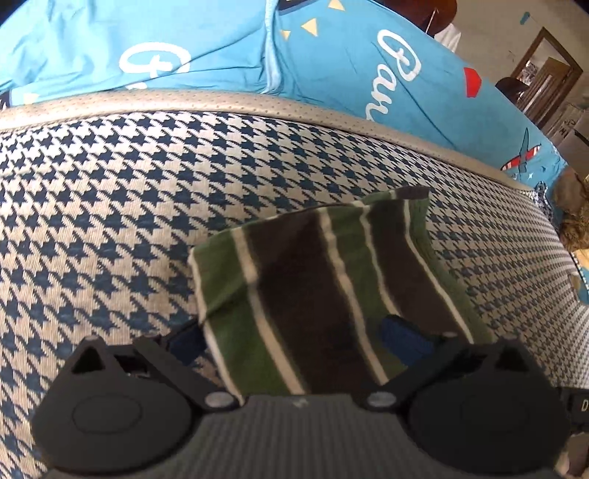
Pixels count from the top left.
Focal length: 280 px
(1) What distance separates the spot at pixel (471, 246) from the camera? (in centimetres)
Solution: The camera sees the spot at pixel (471, 246) at a depth of 28.7 centimetres.
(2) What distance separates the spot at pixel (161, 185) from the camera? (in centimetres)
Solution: The camera sees the spot at pixel (161, 185) at a depth of 17.9 centimetres.
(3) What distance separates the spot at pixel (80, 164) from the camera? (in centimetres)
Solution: The camera sees the spot at pixel (80, 164) at a depth of 16.1 centimetres.
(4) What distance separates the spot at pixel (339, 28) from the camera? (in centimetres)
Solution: The camera sees the spot at pixel (339, 28) at a depth of 23.8 centimetres.
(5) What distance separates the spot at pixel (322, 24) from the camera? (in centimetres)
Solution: The camera sees the spot at pixel (322, 24) at a depth of 23.0 centimetres.
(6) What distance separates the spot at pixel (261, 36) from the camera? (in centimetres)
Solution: The camera sees the spot at pixel (261, 36) at a depth of 22.3 centimetres.
